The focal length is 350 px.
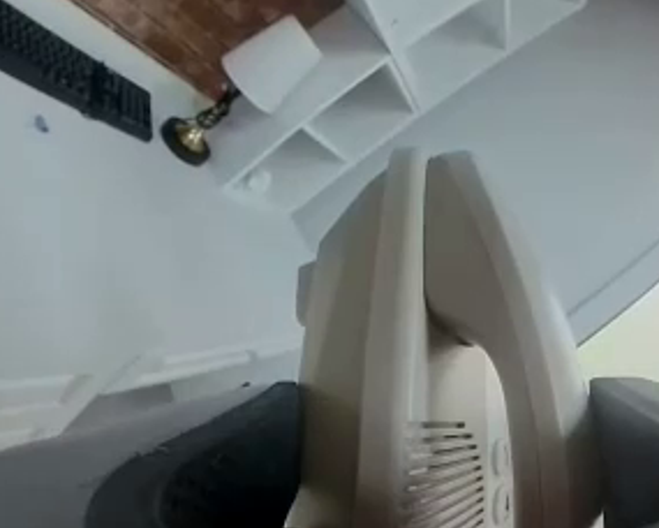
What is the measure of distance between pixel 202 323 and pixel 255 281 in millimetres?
211

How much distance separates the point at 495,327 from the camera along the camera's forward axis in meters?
0.07

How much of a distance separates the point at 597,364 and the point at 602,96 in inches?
43.39

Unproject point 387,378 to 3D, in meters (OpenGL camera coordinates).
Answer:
(0.012, -0.026, -0.078)

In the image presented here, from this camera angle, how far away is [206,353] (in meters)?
0.62

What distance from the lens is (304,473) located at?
93mm

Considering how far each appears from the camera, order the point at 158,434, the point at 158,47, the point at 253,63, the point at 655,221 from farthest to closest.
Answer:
the point at 655,221 → the point at 158,47 → the point at 253,63 → the point at 158,434

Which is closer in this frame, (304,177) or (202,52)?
(202,52)

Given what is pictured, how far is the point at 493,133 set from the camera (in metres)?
1.10

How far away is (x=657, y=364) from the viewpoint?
1045 millimetres

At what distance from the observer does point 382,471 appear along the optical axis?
7.1 centimetres

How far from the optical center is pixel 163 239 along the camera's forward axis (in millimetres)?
639

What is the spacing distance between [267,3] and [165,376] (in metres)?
0.85

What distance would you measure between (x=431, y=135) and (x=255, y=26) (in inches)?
28.02

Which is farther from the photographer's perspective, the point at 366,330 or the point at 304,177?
the point at 304,177

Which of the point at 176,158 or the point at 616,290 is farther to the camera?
the point at 616,290

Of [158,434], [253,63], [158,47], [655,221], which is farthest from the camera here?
[655,221]

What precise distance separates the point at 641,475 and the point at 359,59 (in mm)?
845

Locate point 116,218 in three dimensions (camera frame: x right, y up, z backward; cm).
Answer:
(-34.6, 6.3, -56.1)

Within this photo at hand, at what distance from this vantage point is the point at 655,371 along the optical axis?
1050mm

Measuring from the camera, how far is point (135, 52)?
2.221 feet

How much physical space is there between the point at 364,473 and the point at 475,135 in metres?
1.28

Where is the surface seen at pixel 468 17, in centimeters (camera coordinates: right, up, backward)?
(39.1, 76.7, -86.6)
